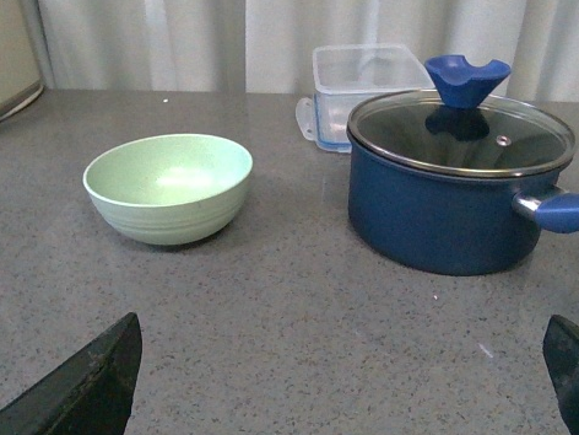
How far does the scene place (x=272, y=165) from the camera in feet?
1.728

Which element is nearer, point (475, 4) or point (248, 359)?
point (248, 359)

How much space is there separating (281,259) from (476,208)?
146 mm

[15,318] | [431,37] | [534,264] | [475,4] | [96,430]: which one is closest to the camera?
[96,430]

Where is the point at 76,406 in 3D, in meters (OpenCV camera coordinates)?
(-0.033, 0.029, 0.075)

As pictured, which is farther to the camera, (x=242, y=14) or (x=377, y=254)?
(x=242, y=14)

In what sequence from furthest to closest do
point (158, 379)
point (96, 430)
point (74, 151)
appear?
point (74, 151)
point (158, 379)
point (96, 430)

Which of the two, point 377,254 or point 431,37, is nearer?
point 377,254

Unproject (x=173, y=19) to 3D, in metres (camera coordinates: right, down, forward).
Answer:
(-0.166, -0.284, 0.698)

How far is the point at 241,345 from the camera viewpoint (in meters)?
0.301

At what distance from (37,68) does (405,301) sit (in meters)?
0.664

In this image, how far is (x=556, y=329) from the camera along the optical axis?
97 mm

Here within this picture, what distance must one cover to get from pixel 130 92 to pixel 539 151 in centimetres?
61.2

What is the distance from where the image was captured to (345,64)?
0.721 meters

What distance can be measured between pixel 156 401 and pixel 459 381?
0.170 metres

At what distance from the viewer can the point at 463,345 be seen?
300mm

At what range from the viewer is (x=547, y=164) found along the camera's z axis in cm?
31.6

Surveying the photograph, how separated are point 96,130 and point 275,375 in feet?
1.516

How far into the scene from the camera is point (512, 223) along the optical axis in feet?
1.091

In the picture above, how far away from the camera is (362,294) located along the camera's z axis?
1.123 ft

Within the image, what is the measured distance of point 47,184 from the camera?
0.492m

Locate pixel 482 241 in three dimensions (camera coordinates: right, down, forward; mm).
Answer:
(135, 17, 338)

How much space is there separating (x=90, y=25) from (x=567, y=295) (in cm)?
70.4
